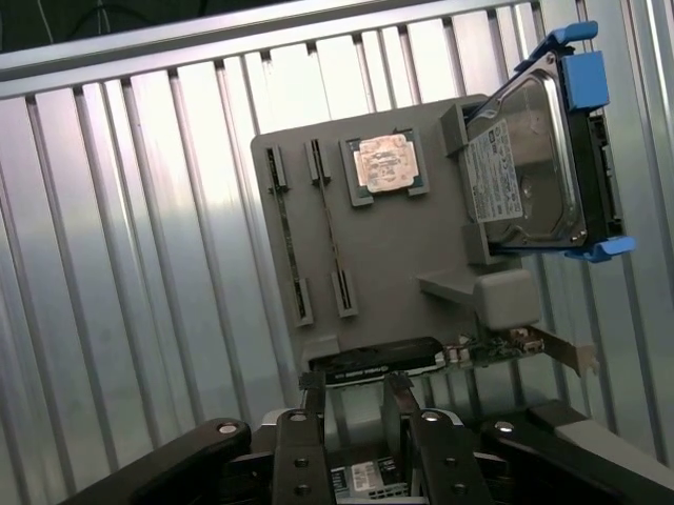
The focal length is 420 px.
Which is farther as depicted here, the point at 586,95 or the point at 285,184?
the point at 285,184

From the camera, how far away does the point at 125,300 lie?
35.0 cm

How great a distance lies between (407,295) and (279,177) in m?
0.142

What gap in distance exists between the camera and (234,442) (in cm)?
9.6

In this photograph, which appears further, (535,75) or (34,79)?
(34,79)

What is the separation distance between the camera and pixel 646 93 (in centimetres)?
36.3

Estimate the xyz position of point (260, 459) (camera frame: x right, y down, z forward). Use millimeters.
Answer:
(-18, 47, 96)

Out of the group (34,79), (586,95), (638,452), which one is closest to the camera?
(586,95)

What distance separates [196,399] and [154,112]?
9.72 inches

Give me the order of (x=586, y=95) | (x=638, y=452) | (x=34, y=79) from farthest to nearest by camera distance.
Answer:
1. (x=34, y=79)
2. (x=638, y=452)
3. (x=586, y=95)

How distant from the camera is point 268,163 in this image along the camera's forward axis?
320 millimetres

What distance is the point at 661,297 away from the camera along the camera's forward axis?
1.214 feet

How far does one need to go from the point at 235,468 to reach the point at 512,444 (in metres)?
0.064

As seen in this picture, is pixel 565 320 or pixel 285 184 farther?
pixel 565 320

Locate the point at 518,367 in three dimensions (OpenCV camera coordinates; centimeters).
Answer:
(16.2, 9.8, 36.5)

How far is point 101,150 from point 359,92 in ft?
0.734

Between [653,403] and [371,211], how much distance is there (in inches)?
12.22

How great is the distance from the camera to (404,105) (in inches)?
13.91

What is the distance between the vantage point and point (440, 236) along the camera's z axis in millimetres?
349

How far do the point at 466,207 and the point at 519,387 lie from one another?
167mm

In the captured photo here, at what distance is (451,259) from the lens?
0.350 metres

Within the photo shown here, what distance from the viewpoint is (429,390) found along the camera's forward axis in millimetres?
362

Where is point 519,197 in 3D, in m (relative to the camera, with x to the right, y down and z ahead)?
(0.114, -0.037, 0.255)
